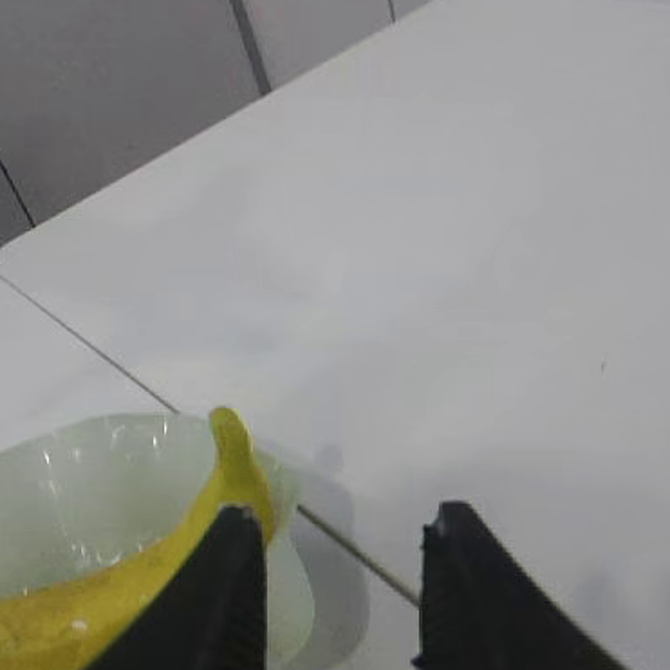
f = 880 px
If the hand keeps moving straight where it points, how far until the fingertips are level with the banana at (37, 623)? [cm]

20

How far do you have to raise or lower the gripper, in its own frame, to point straight at the banana at (37, 623)? [cm]

down 20

Could you work out how far sideways the hand must move to line up with the banana at (37, 623)? [cm]

left 13

